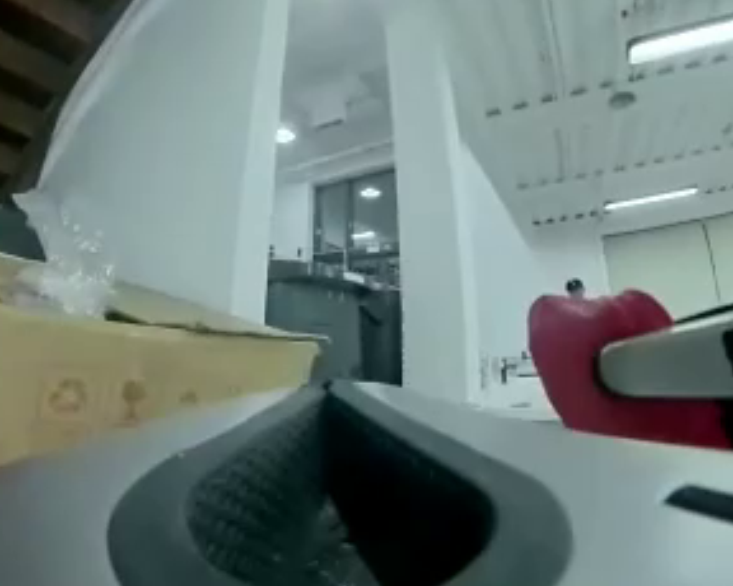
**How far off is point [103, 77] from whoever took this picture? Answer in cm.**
139.0

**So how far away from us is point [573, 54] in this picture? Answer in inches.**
87.7

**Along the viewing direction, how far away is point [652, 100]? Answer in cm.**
266.5

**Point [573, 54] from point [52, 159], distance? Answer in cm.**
341.3

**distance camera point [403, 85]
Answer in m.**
1.593

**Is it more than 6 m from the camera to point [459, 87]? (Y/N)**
N.

